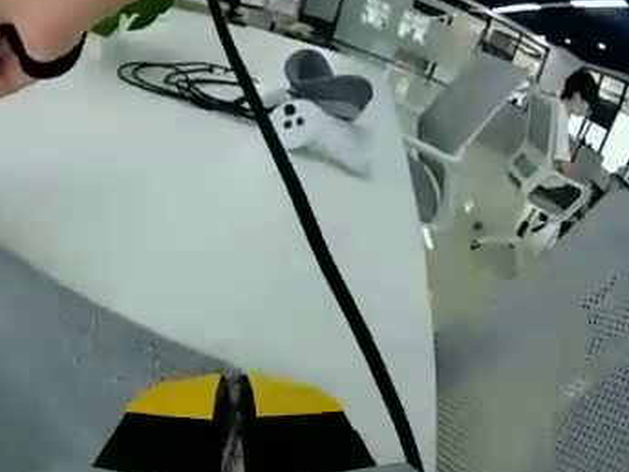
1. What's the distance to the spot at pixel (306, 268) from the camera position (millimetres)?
281 mm
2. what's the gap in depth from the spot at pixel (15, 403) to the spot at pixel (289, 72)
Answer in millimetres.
493 mm
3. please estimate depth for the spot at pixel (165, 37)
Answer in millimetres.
808 mm
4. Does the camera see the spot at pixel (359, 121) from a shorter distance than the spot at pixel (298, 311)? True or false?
false
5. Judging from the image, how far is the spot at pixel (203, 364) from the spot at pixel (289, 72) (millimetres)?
548 mm
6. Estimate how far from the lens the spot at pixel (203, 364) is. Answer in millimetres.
180 mm
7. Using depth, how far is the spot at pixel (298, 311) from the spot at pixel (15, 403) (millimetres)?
170 mm
